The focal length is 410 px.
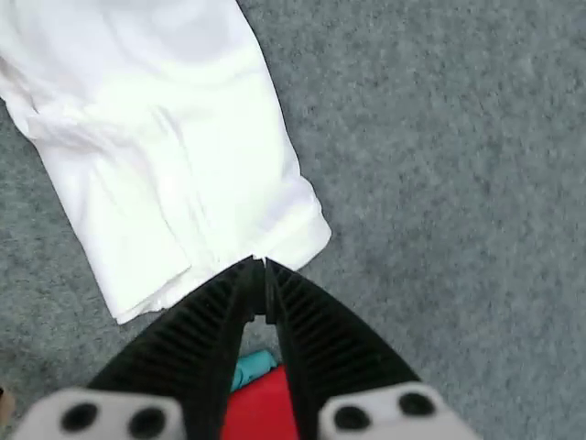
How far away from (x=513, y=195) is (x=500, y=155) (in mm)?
34

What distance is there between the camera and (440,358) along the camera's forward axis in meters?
0.335

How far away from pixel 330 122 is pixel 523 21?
147mm

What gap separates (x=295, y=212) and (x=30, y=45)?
0.169 m

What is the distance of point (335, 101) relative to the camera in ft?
0.857

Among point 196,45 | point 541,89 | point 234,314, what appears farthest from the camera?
point 541,89

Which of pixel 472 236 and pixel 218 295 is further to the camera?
pixel 472 236

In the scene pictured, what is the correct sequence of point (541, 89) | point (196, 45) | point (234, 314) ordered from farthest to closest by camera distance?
point (541, 89), point (196, 45), point (234, 314)

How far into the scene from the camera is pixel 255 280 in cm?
12.6

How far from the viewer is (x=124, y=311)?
0.837ft

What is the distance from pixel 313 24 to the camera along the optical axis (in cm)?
24.6

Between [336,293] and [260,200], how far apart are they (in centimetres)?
9.2

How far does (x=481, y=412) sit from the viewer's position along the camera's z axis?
0.361 m

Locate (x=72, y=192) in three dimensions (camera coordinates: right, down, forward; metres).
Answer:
(-0.122, -0.012, 0.237)

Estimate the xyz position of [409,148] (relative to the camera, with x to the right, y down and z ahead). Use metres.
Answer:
(0.083, -0.044, 0.282)

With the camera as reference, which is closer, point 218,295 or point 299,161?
point 218,295

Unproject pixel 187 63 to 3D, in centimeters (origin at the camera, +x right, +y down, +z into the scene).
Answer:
(-5.6, -8.5, 23.4)

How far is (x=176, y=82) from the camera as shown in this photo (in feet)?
0.771

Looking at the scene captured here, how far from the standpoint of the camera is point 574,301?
0.353 meters

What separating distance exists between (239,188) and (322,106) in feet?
0.239

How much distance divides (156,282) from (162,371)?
0.589 ft

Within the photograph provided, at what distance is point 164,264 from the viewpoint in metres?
0.254
